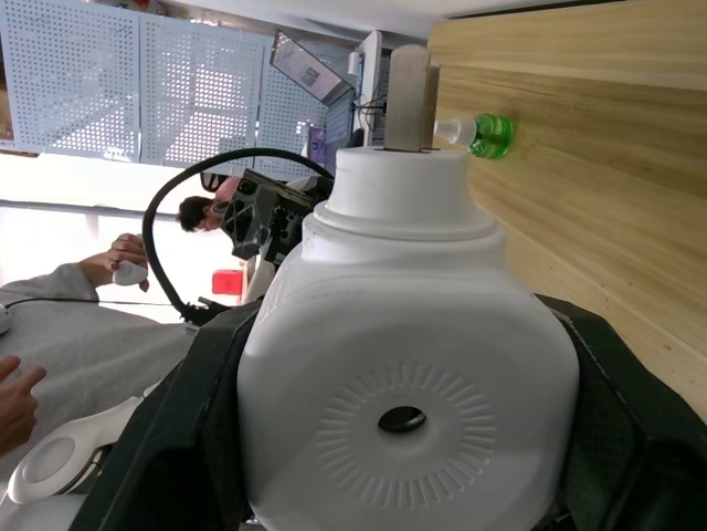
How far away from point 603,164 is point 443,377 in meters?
0.32

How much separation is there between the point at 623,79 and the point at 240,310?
343mm

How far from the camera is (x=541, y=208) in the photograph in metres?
0.38

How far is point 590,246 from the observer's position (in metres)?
0.33

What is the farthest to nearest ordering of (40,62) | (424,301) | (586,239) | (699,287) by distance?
(40,62) → (586,239) → (699,287) → (424,301)

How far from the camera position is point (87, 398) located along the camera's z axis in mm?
598

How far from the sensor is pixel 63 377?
2.010 feet

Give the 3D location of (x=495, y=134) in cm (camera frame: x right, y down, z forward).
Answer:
(14.2, -13.2, 43.1)

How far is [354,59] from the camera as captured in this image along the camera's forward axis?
1.04 metres

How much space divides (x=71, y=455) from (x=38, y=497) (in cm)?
3.3

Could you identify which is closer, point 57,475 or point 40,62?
point 57,475

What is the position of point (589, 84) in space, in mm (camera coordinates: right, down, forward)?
(187, -144, 337)

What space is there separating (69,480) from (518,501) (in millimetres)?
366

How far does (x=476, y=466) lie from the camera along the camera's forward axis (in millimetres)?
71

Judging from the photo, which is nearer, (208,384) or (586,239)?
(208,384)

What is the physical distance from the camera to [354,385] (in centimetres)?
6.6

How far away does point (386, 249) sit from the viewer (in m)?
0.07

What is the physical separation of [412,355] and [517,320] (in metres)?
0.02

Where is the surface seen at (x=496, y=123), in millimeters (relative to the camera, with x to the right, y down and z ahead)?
(144, -144, 431)

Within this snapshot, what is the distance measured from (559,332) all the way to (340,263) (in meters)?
0.04

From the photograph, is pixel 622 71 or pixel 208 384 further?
pixel 622 71

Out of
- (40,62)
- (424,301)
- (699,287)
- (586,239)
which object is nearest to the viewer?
(424,301)

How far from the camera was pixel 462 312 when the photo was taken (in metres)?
0.06
